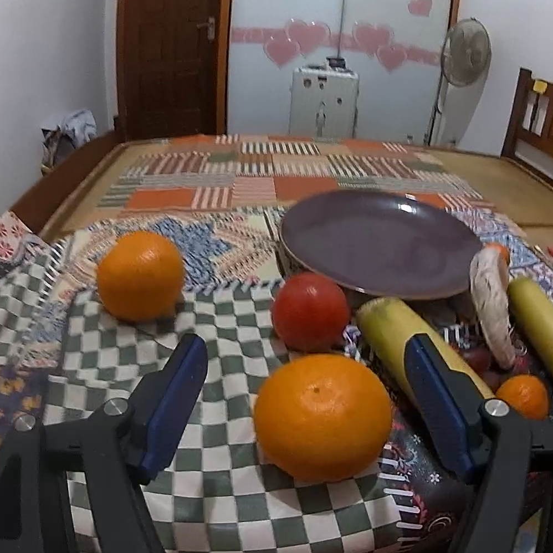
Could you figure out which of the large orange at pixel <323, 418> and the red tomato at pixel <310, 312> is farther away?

red tomato

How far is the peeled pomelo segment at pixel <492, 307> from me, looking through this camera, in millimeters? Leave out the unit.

203

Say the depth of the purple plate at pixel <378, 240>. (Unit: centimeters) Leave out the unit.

32.2

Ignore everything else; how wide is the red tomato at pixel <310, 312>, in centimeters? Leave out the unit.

4.6

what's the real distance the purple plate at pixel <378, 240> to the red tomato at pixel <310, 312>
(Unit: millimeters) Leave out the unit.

152

